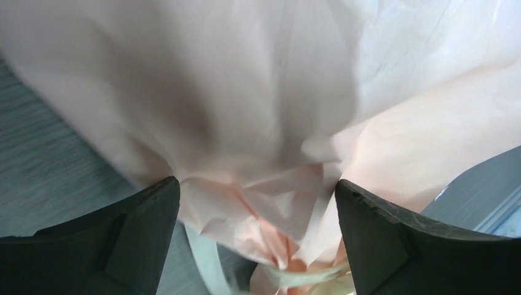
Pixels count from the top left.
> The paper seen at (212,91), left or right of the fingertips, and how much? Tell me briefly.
It's 0.8 inches to the left.
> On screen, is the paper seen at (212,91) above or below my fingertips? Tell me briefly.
In the photo, the paper seen at (212,91) is above the fingertips.
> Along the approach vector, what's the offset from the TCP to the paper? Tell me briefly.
It's 0.7 inches.
